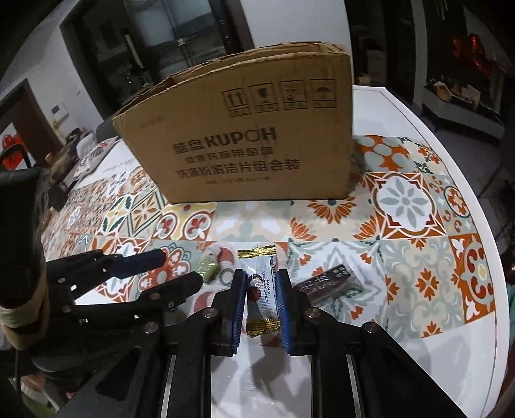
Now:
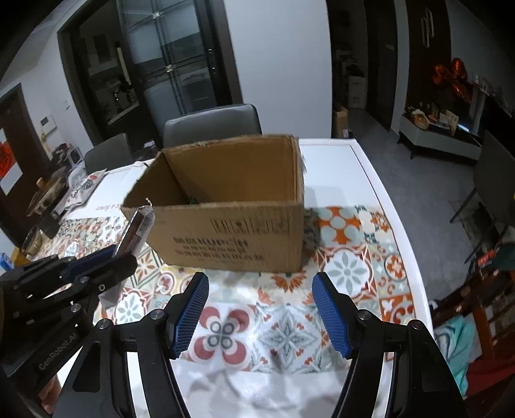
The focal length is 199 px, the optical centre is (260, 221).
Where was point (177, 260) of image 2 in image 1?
[181, 194]
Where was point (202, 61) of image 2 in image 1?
[215, 33]
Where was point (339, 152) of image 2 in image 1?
[370, 96]
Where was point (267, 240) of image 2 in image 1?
[305, 125]
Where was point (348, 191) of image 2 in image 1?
[386, 124]
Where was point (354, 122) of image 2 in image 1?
hidden
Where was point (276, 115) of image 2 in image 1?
hidden
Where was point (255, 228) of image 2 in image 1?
[287, 98]
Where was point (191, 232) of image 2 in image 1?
[196, 126]
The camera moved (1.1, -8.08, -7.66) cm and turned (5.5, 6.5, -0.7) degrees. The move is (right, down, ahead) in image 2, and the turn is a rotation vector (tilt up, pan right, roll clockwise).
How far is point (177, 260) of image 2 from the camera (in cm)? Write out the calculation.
Same point in image 1: (181, 194)
Lens distortion: too large to triangulate
Depth by eye ≈ 30.3 cm
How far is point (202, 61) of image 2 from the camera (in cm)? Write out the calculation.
Same point in image 1: (215, 33)
Lens distortion: too large to triangulate
Depth by eye ≈ 98.0 cm
